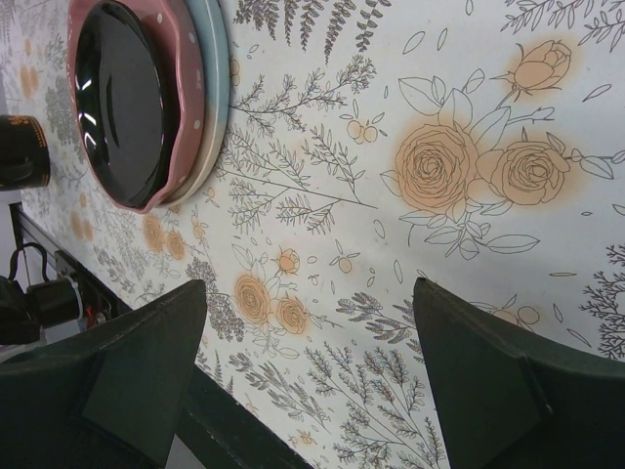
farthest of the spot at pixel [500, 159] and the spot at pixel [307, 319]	The spot at pixel [307, 319].
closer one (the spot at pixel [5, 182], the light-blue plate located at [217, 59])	The light-blue plate located at [217, 59].
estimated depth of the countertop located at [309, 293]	25.1 cm.
